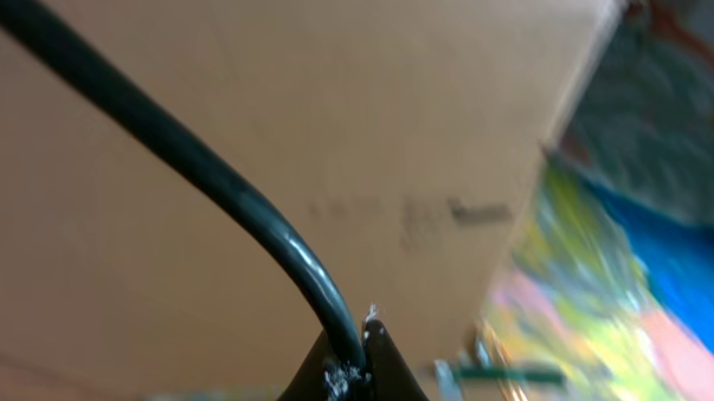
What's the camera's distance to pixel (265, 162)?
Looks like 13.0 inches.
How far away from the viewer does pixel (702, 64) sit?
The depth is 48.0 inches.
depth from camera for pixel (128, 152)
12.3 inches or so.
